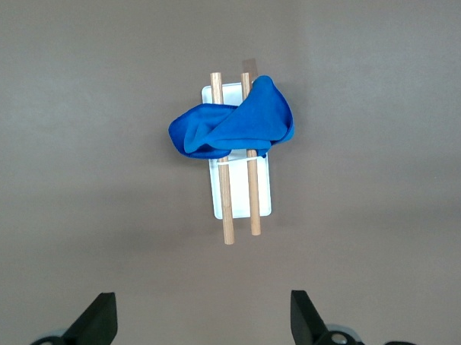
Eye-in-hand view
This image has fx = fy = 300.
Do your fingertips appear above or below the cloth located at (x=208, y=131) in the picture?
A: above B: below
B
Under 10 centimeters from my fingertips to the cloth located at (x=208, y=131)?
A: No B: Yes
A
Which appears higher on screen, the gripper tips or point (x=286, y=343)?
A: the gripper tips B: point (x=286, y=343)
A
